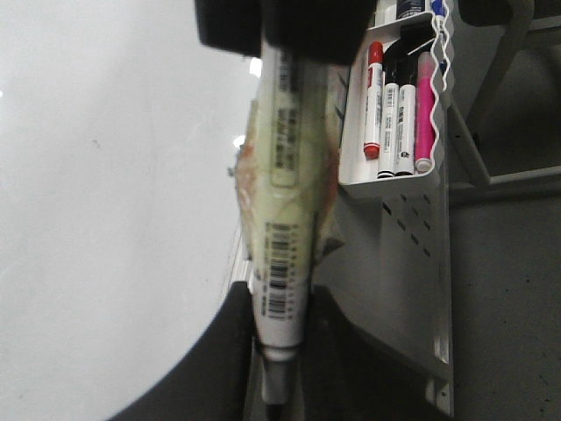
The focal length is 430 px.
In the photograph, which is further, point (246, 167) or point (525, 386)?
point (525, 386)

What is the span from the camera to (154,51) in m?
0.248

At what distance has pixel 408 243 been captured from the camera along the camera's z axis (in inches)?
20.27

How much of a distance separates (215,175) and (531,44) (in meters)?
0.731

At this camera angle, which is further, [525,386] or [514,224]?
[514,224]

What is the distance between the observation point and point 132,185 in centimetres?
21.2

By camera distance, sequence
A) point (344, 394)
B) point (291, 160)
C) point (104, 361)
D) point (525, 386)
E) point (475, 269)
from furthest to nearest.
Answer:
point (475, 269) > point (525, 386) > point (104, 361) > point (291, 160) > point (344, 394)

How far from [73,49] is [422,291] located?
0.458 m

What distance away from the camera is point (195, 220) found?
21.4cm

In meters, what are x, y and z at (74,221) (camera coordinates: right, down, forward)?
(-0.093, 0.013, 0.198)

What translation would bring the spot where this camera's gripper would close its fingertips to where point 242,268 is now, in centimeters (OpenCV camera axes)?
(-1.8, 0.4, 9.3)

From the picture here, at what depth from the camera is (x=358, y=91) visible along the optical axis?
1.472ft

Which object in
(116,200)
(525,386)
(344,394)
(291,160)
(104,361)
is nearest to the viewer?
(344,394)

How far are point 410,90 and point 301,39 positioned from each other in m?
0.359

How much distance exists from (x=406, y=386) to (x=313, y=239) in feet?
0.120

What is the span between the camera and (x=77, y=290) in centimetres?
18.6

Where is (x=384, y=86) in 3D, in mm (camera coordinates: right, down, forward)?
(105, -109, 442)

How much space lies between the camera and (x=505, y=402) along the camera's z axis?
0.766 m

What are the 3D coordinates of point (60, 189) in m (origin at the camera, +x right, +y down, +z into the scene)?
(-0.102, -0.002, 0.202)

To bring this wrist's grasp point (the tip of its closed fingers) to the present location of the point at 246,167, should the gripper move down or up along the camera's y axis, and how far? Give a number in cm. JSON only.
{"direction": "up", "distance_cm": 3.9}

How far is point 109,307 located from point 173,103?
112 millimetres

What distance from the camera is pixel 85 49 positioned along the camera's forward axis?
0.775 feet

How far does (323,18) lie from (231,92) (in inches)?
7.13

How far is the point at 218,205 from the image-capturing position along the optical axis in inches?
8.68

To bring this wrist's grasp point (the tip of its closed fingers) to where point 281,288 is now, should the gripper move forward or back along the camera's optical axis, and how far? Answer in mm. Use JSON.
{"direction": "back", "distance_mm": 17}

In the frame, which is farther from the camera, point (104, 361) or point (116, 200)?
point (116, 200)

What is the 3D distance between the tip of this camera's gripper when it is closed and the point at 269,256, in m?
0.027
